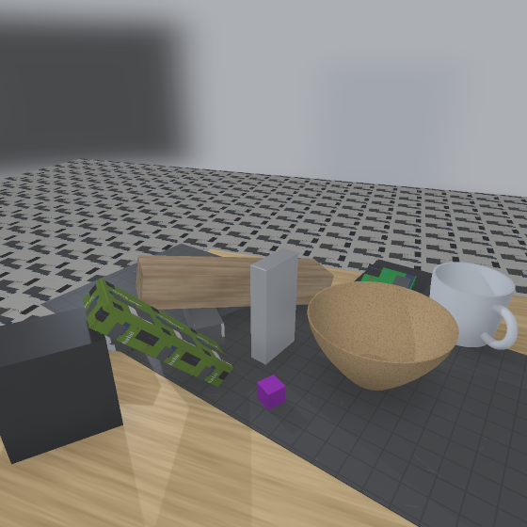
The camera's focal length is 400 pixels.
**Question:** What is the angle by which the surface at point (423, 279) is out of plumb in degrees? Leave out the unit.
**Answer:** 90

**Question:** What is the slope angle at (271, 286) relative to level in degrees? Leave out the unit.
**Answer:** 90

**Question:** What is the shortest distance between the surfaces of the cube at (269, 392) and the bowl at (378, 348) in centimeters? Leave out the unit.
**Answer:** 4.9

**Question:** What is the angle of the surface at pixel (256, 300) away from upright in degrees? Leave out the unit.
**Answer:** 0

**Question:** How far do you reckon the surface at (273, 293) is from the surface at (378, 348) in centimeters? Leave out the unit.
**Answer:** 14.2

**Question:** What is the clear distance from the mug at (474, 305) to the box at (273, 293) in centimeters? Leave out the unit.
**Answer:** 16.5

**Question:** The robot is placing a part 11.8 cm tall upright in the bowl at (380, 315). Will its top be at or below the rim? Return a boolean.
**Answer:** False

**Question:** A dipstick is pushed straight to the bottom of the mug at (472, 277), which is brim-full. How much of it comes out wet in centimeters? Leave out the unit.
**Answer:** 6.8

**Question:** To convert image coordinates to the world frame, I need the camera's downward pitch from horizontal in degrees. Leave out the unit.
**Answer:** 26

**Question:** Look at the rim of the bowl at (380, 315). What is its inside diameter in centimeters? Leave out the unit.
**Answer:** 14.0

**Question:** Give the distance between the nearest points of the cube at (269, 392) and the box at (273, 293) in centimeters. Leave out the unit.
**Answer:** 3.8

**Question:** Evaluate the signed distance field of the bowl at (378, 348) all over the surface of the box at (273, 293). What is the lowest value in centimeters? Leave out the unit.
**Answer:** 2.4

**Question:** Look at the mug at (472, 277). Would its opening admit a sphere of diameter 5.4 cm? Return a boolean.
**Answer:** True

